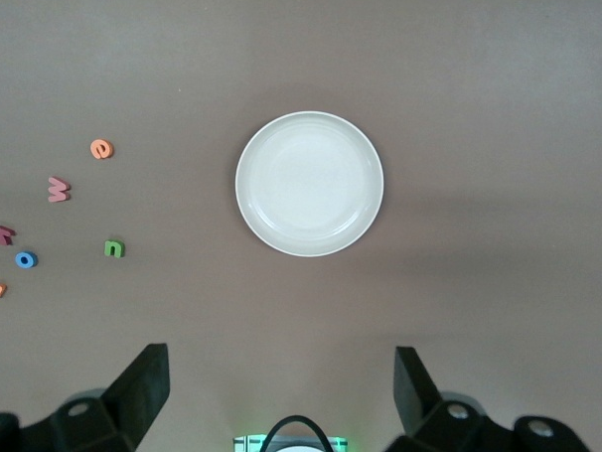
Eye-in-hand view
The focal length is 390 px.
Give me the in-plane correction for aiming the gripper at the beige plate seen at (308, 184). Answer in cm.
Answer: Right by 1.2 centimeters; up by 5.9 centimeters
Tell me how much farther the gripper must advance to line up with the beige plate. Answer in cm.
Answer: 38.0 centimeters
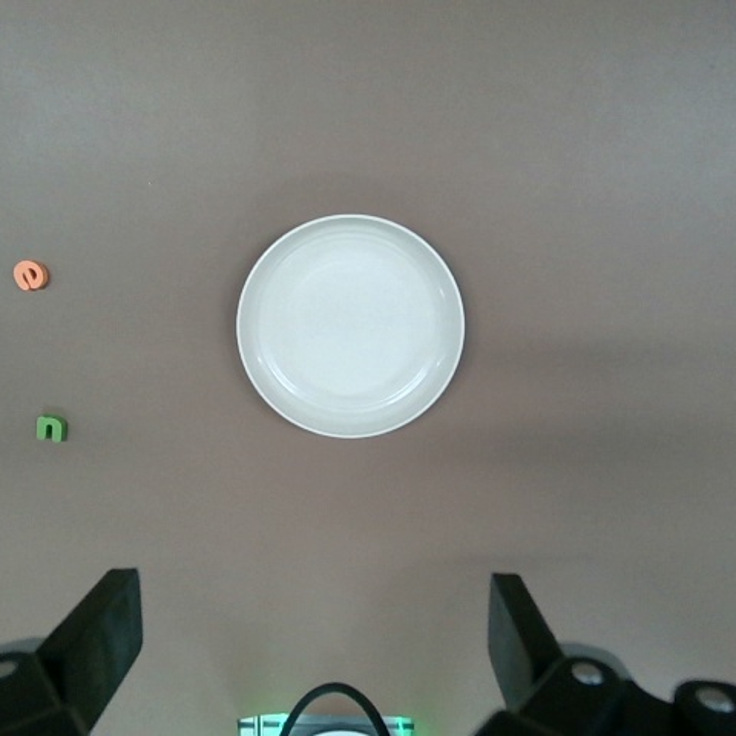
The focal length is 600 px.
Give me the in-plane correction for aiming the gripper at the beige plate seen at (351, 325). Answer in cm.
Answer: Right by 0.7 centimeters; up by 5.6 centimeters
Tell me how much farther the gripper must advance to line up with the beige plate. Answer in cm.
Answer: 38.2 centimeters
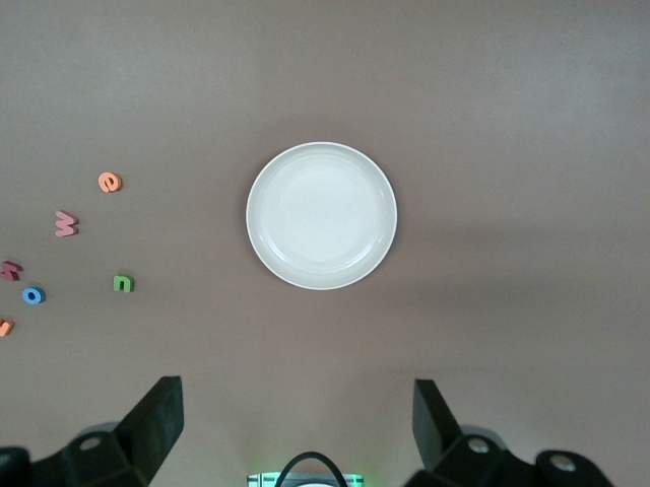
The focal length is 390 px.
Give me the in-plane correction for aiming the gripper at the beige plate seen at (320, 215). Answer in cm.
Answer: Right by 0.5 centimeters; up by 5.6 centimeters
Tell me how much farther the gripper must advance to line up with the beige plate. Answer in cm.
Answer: 38.2 centimeters
